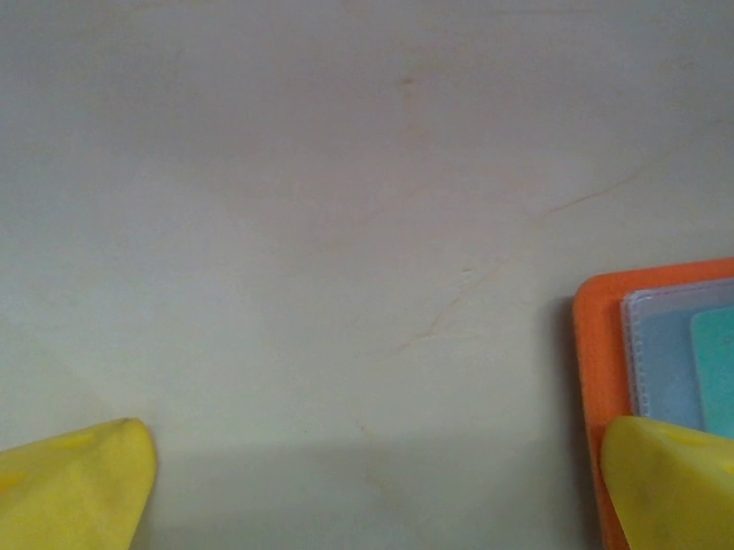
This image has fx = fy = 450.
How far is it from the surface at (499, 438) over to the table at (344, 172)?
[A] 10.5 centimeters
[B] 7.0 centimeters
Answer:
B
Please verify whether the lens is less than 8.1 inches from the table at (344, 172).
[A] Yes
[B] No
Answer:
A
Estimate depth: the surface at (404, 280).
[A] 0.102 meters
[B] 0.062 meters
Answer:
A
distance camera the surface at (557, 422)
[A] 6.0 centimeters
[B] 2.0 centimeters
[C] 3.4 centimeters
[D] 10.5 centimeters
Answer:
D
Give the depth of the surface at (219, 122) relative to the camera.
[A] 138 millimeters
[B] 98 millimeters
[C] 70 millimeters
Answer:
B
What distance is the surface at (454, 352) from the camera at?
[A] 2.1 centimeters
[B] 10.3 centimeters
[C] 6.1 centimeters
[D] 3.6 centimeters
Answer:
B
